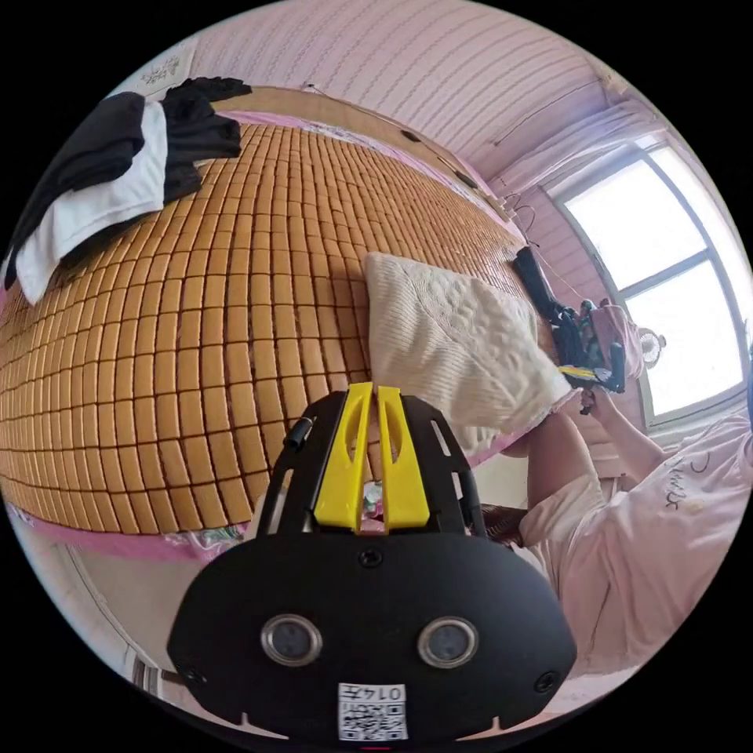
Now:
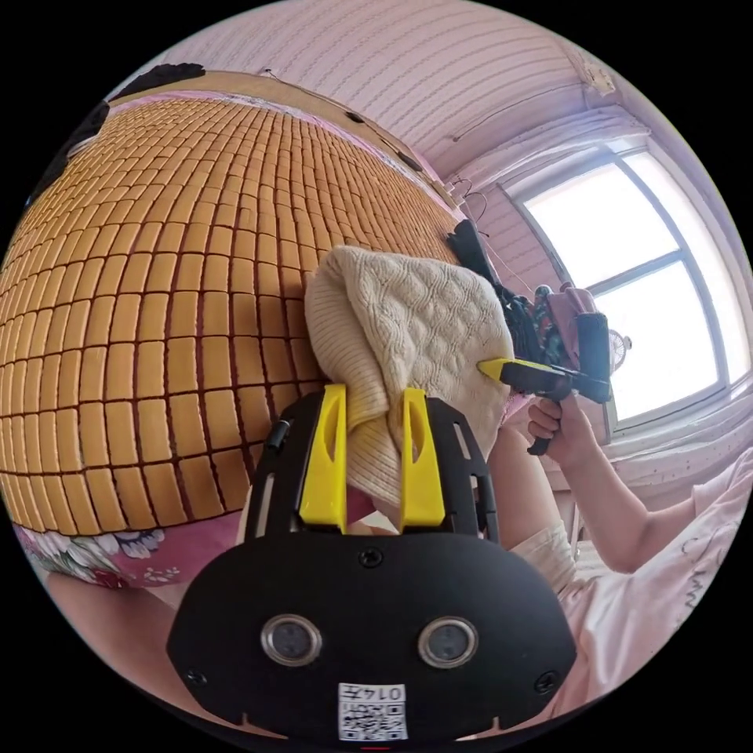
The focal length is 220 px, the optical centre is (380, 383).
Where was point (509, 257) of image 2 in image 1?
[555, 259]
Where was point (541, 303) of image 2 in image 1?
[585, 315]
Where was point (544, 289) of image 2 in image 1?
[587, 304]
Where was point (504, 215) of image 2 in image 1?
[548, 217]
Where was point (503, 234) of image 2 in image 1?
[548, 236]
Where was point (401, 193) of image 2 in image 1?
[477, 226]
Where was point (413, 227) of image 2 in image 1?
[492, 262]
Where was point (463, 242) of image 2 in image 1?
[524, 266]
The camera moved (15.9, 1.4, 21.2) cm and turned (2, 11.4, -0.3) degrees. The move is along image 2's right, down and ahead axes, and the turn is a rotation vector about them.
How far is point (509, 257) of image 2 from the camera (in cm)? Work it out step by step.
Same point in image 1: (555, 259)
Lens distortion: too large to triangulate
Depth by eye: about 142.6 cm
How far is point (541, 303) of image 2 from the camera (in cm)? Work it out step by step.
Same point in image 1: (585, 315)
Lens distortion: too large to triangulate
Depth by eye: about 56.7 cm
